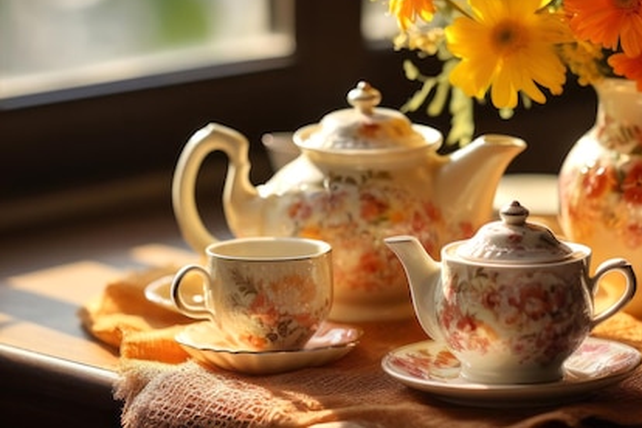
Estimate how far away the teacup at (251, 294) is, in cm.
170.6
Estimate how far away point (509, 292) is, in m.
1.65
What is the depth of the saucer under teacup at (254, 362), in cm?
171.6
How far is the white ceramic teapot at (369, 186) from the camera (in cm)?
182.1
